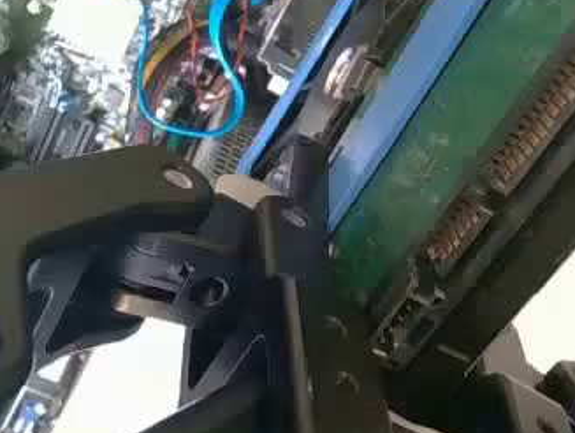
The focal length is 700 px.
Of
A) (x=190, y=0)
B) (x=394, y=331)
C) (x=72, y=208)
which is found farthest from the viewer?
(x=190, y=0)

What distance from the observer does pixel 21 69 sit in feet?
1.450

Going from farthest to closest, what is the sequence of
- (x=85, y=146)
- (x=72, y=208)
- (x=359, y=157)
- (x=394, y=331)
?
(x=85, y=146) > (x=359, y=157) > (x=394, y=331) > (x=72, y=208)

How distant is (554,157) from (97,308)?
0.072 meters

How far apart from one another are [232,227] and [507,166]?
45mm

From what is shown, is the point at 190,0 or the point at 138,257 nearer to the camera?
the point at 138,257

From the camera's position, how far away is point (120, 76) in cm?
43.9

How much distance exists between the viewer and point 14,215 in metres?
0.086

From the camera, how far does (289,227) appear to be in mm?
113

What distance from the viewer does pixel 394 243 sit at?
0.117 m

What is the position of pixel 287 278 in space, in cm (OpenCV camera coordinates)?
(0.0, 0.9, 9.7)

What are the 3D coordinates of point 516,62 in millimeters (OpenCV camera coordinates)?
(35, -23, 104)

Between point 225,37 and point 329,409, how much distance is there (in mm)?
298

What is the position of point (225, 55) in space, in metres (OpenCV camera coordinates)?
(-0.029, -0.076, 0.335)

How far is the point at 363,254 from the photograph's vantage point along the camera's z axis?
0.409 ft

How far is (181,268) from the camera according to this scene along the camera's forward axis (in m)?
0.111

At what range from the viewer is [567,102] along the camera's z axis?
9.5 cm

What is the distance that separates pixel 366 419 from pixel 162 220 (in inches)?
1.72

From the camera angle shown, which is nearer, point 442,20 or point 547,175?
point 547,175

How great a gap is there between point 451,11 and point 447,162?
0.031 m

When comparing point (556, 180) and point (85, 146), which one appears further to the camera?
point (85, 146)

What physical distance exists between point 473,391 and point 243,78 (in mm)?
280

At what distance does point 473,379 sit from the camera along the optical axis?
110 millimetres
